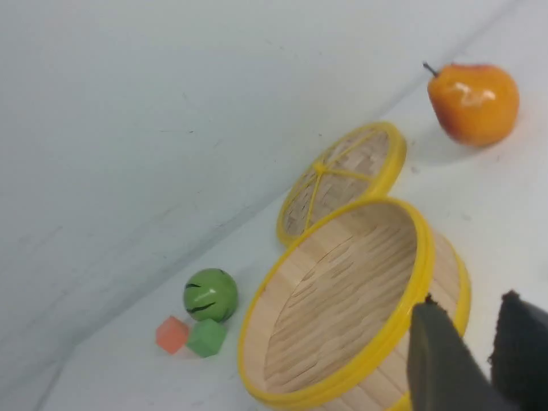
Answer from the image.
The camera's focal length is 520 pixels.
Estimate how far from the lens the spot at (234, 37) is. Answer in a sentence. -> It's 0.776 m away.
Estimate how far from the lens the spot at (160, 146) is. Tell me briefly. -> 0.894 m, roughly.
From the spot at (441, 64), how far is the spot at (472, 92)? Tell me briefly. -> Somewhere around 0.275 m.
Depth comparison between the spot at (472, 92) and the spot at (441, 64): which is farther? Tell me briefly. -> Farther: the spot at (441, 64)
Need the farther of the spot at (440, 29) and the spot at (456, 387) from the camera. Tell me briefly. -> Looks like the spot at (440, 29).
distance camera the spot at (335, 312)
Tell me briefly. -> Close to 0.512 m.
